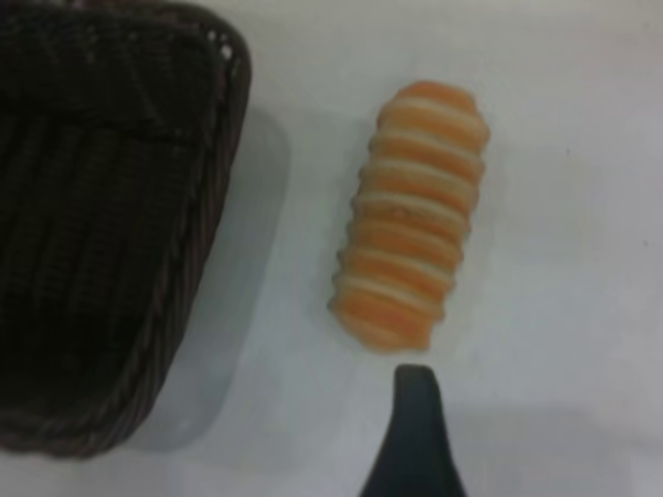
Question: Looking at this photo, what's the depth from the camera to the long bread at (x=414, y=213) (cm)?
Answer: around 31.6 cm

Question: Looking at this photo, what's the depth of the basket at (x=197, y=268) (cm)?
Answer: around 26.9 cm

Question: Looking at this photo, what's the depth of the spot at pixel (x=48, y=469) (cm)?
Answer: around 32.9 cm

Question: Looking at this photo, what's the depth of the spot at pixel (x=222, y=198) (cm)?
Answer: around 28.3 cm

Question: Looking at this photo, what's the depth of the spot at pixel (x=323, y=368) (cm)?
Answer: around 33.4 cm

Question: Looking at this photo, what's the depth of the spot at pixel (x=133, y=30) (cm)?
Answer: around 29.4 cm

